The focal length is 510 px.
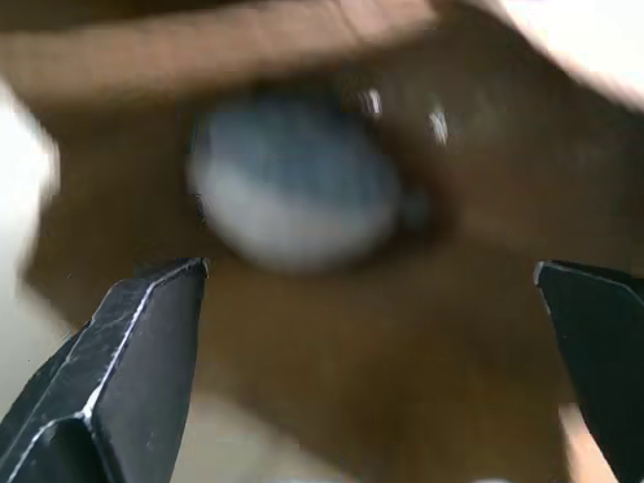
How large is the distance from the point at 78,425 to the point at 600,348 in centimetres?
7.6

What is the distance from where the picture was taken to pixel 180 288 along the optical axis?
8.6cm

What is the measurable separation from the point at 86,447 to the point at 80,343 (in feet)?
0.04

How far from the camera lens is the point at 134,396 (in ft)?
0.22

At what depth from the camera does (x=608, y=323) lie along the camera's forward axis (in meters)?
0.08

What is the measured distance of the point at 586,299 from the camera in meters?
0.09

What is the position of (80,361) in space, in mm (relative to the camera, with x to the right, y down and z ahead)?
(-29, 15, 63)

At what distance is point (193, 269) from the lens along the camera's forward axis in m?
0.09

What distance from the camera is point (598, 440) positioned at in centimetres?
8.2

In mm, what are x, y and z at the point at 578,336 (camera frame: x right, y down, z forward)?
(45, 17, 89)

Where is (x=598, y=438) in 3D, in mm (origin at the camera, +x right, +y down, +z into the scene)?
(45, 32, 83)

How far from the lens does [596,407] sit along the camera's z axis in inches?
3.27

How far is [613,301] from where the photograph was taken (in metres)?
0.08

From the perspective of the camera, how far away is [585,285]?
0.284 ft
